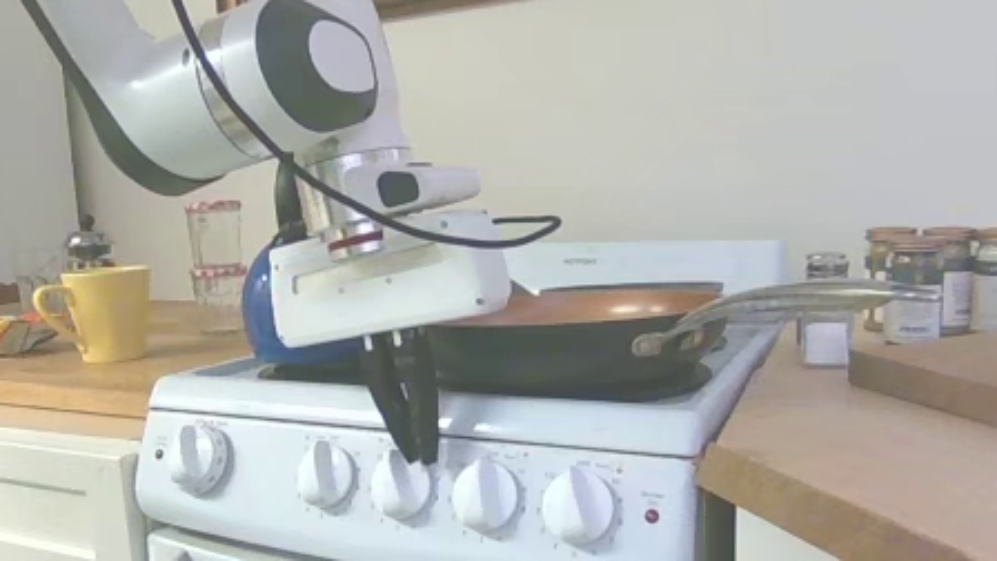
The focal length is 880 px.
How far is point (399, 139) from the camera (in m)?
0.620
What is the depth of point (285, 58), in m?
0.511
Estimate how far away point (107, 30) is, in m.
0.549
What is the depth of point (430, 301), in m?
0.600
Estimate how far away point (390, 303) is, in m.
0.621
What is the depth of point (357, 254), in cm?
63.2
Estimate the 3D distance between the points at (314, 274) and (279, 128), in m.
0.155
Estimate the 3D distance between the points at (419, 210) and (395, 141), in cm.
6.2
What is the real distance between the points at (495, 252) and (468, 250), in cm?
2.5
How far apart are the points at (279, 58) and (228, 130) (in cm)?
5.8
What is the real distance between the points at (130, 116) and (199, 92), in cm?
5.6
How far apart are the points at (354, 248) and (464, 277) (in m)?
0.085
